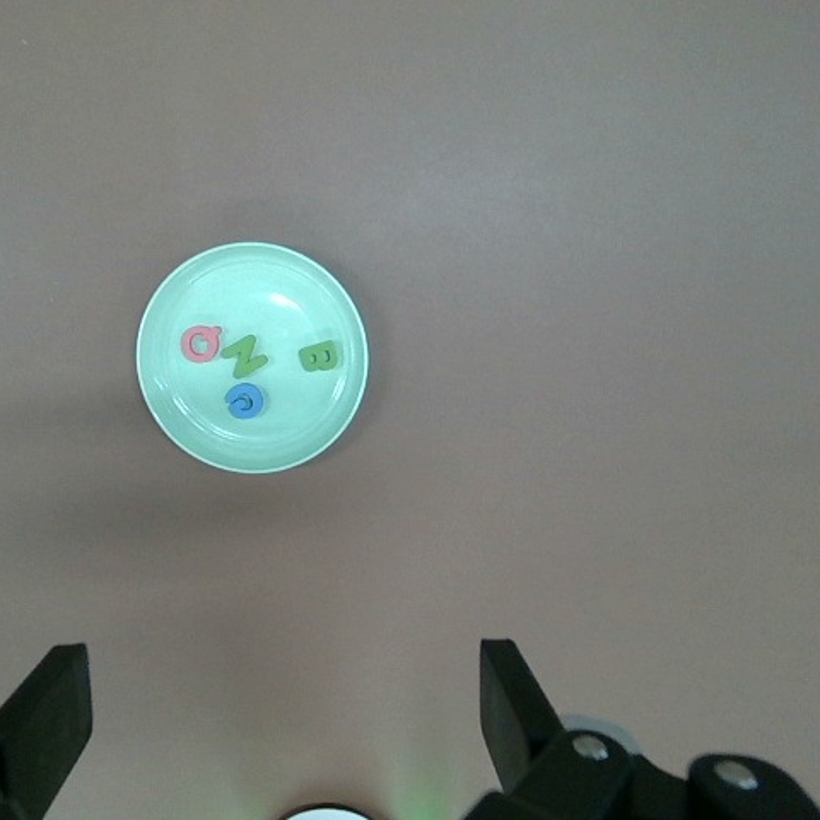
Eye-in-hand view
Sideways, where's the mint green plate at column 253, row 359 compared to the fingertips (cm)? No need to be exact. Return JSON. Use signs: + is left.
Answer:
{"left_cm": 5}
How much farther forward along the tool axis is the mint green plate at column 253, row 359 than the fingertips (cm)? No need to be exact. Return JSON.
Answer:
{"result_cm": 43}
